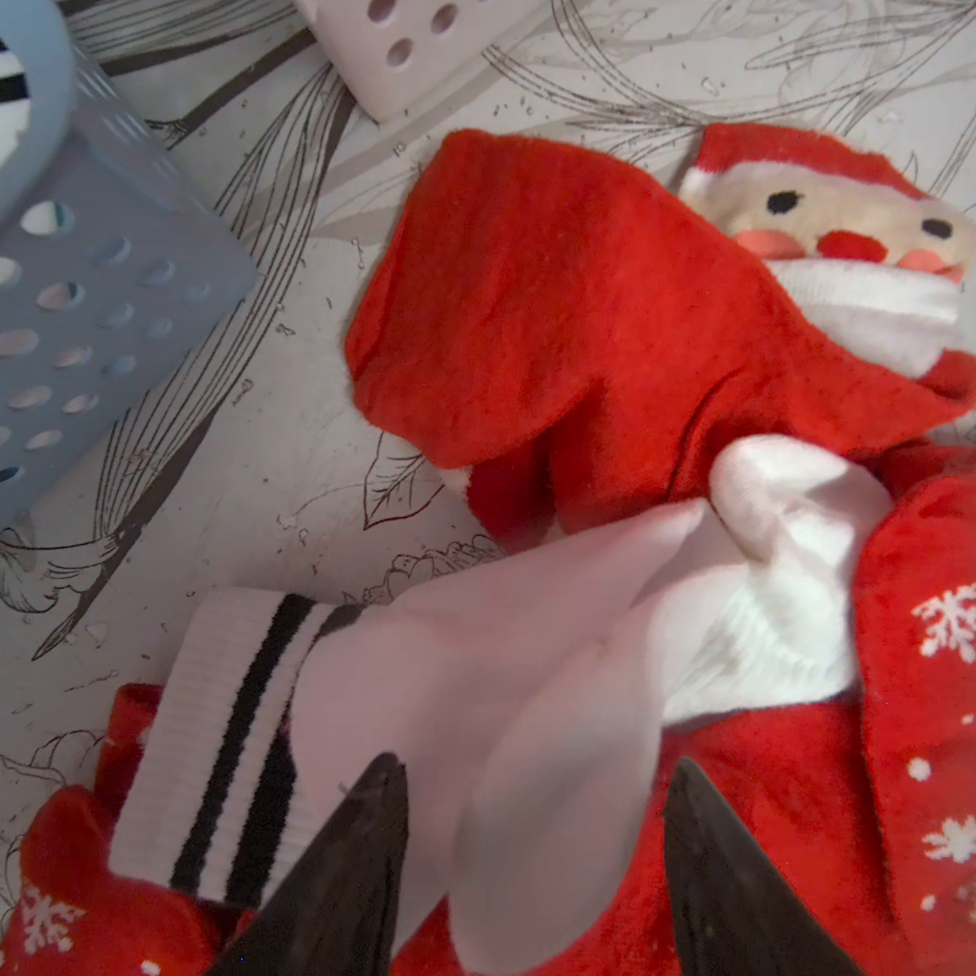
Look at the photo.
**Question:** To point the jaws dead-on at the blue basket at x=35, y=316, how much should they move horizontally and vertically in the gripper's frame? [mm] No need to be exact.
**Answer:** 111 millimeters left and 63 millimeters up

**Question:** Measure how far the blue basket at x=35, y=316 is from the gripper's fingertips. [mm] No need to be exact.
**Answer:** 141 millimeters

